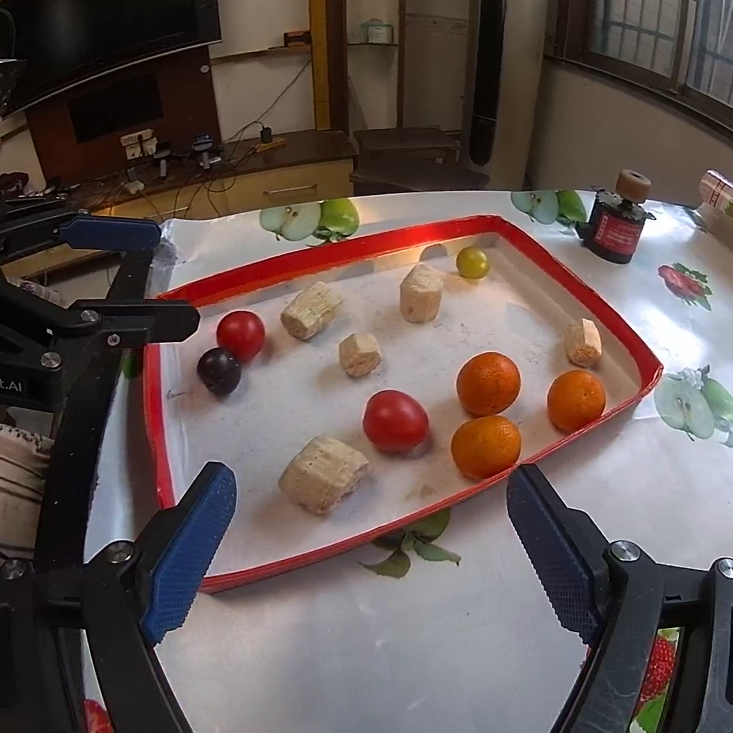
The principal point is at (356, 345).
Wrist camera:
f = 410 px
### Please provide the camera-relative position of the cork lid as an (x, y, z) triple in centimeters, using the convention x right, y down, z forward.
24.5, -15.6, 29.9

